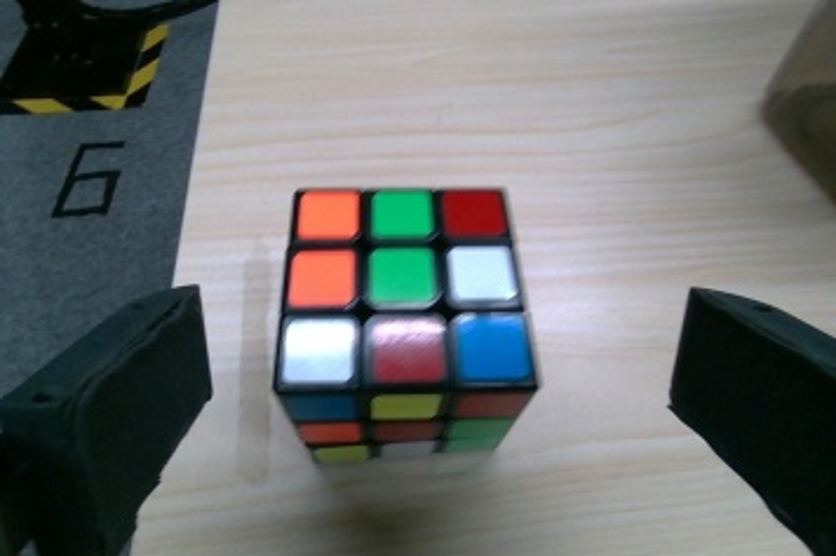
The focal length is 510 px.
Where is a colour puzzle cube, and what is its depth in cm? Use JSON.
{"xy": [407, 369], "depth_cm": 10.9}
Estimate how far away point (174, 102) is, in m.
1.22
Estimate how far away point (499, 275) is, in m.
0.12
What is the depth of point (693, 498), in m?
0.15
